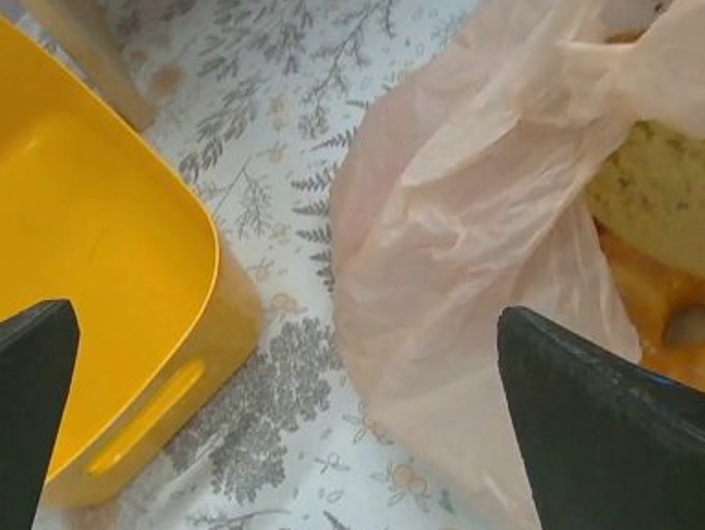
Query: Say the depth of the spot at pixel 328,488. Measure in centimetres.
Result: around 42.3 cm
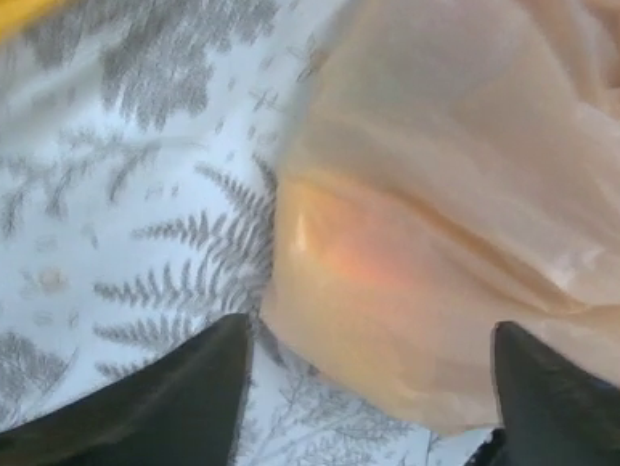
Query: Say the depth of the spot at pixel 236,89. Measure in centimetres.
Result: around 30.8 cm
